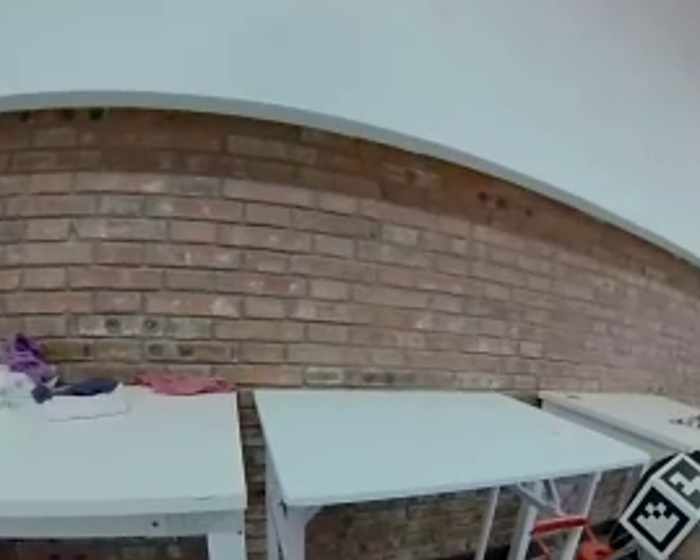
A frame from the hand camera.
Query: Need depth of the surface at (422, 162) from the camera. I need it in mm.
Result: 1171 mm
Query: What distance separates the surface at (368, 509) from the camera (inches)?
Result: 42.3 in
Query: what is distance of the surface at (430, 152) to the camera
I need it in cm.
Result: 108.3 cm
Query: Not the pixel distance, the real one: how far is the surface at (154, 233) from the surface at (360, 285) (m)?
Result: 0.539 m
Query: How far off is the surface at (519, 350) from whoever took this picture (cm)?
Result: 125.9 cm
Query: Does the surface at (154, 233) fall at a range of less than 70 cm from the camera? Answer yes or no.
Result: no
